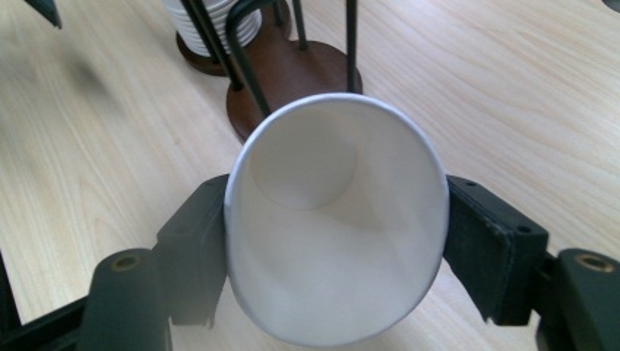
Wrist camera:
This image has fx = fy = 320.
Could you estimate how far the surface at <562, 43> is from the camera, in m? Roughly is fine.
Answer:
Approximately 0.24 m
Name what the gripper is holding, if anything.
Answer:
an empty white cup
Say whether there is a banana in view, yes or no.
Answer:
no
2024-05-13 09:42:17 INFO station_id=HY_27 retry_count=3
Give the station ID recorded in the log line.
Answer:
HY_27
Range to the paper cup at <337, 220>, in m? Roughly is fine.
Answer:
Approximately 0.15 m
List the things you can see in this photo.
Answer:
cups, gripper jaws, a brown holder with dark rods, light wood surface
Which has the larger distance to the camera, the surface at <244, 246> or the surface at <537, 110>?
Answer:
The surface at <537, 110>
Camera-to-surface at <554, 211> range, in m? Roughly is fine.
Answer:
Approximately 0.19 m
